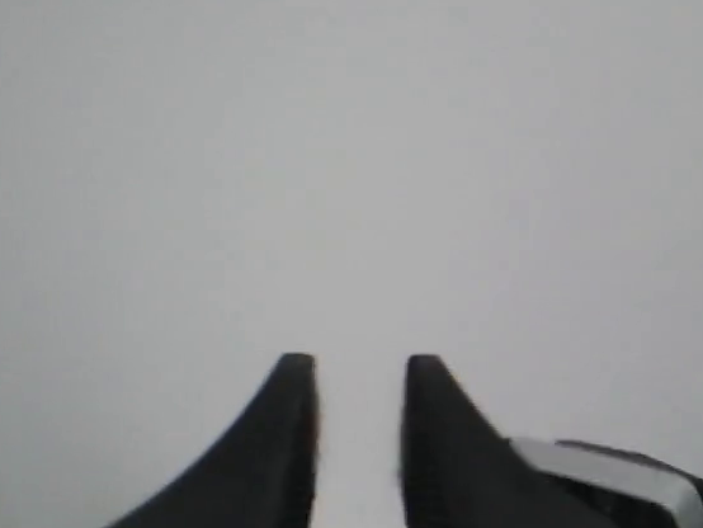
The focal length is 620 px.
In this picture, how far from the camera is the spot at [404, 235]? approximately 53.9 cm
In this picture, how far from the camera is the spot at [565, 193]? approximately 51.4 cm
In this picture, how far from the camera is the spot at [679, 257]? approximately 50.7 cm
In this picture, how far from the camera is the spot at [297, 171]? approximately 54.6 cm
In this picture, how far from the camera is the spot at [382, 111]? approximately 52.8 cm
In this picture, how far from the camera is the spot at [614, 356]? approximately 52.6 cm
